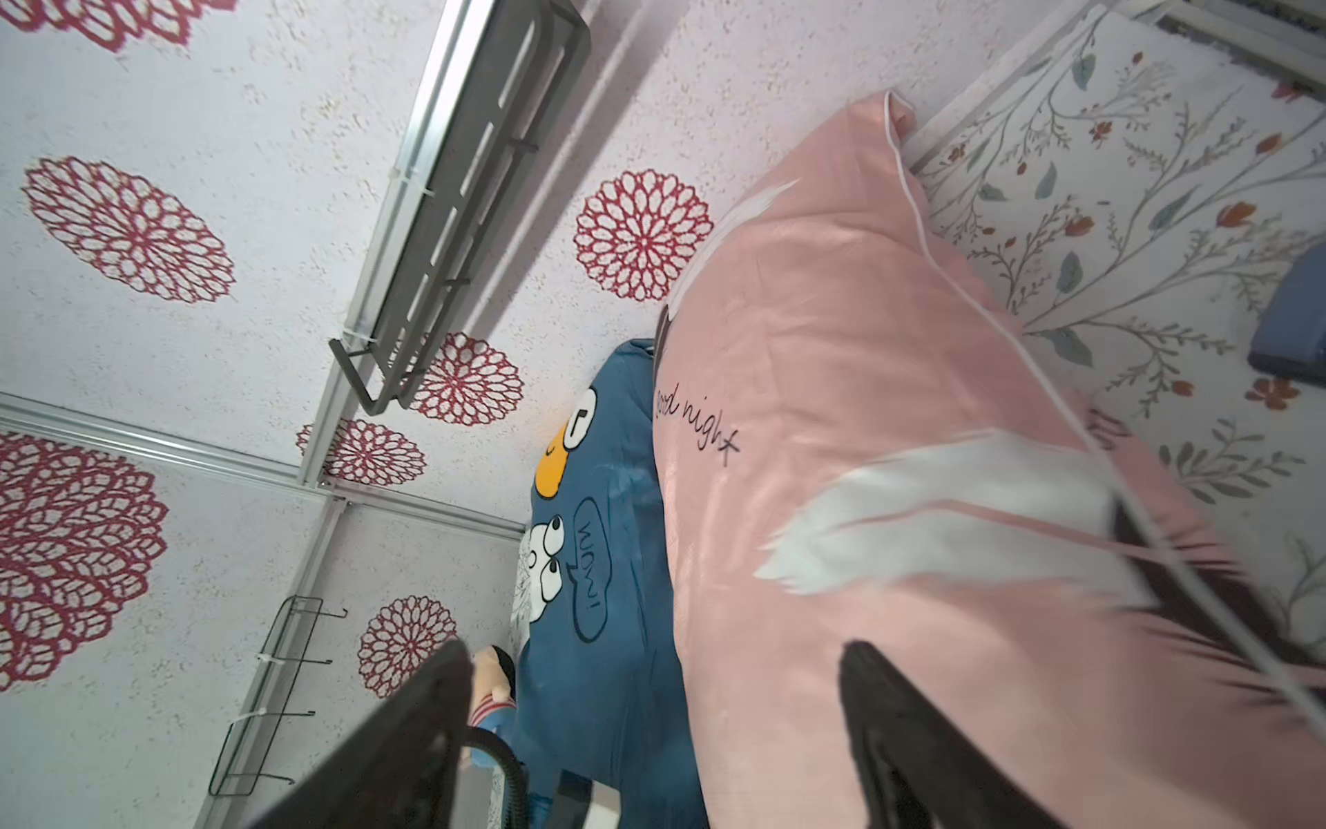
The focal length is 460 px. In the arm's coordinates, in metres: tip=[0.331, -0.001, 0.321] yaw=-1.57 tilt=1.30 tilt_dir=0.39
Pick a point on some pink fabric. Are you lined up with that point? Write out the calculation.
Pink fabric: pixel (831, 360)
Going straight down, the gripper lands at: (1141, 742)
Error right in the picture ≈ -0.033 m
Error up in the picture ≈ 0.191 m
Picture right, in the arm's axes = (cos(yaw), sin(yaw)) = (cos(-1.57), sin(-1.57)) = (0.001, -1.000)
Picture up, in the arm's axes = (-sin(yaw), cos(yaw)) = (1.000, 0.001)
Move = error right × picture right + error up × picture up = -0.033 × (0.001, -1.000) + 0.191 × (1.000, 0.001) = (0.191, 0.033) m
New position = tip + move = (0.331, -0.001) + (0.191, 0.033) = (0.522, 0.032) m
Distance to move = √(0.191² + 0.033²) = 0.194 m
Lined up (within 0.02 m)? 0.194 ≥ 0.02, so no
